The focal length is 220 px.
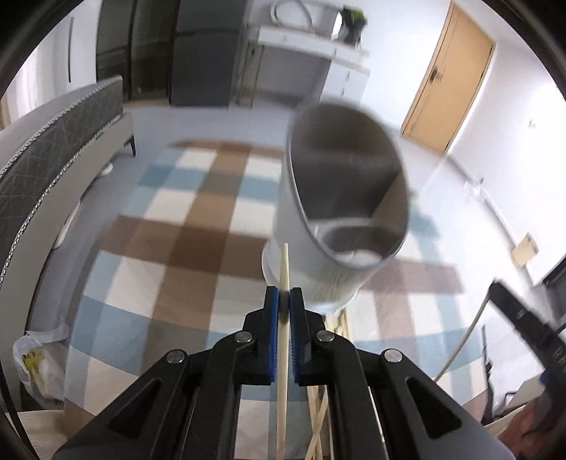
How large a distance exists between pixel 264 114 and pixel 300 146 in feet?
5.211

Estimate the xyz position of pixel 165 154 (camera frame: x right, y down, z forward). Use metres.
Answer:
(-0.243, -0.180, 0.378)

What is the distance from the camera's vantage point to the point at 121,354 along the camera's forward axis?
16.2 cm

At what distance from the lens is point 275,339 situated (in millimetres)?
76

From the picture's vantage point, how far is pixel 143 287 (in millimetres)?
216

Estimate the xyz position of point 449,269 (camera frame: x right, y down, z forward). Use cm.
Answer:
(34.2, 5.9, 35.0)

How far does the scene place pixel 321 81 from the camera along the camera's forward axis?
1439mm

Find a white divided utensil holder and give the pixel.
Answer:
[339,212]

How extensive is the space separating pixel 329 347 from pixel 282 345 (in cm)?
6.5

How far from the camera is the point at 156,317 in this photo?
201mm

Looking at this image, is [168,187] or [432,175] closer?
[168,187]

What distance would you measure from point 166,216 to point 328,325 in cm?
26.4

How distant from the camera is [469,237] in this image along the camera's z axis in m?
1.135

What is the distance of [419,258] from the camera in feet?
1.139

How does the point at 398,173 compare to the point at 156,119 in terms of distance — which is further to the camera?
the point at 156,119

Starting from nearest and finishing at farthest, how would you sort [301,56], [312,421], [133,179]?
[312,421], [133,179], [301,56]

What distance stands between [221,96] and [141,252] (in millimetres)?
1628

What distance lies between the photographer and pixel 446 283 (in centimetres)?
32.4
